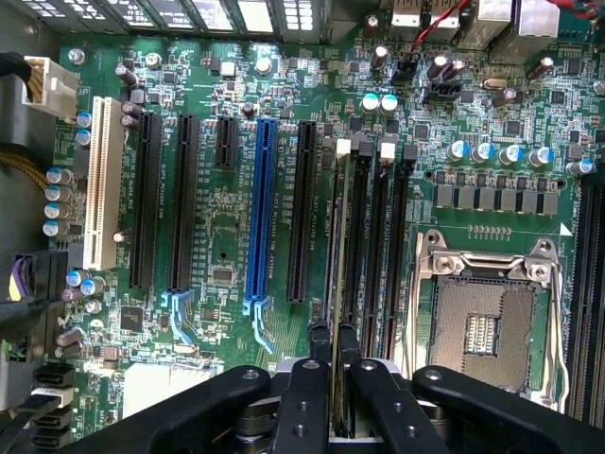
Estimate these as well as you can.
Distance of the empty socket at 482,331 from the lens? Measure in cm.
18.8
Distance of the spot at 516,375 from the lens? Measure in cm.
18.8
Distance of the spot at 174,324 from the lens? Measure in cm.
18.2
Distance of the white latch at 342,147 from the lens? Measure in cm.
17.3
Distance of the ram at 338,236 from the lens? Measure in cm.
18.9
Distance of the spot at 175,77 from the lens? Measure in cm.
19.5
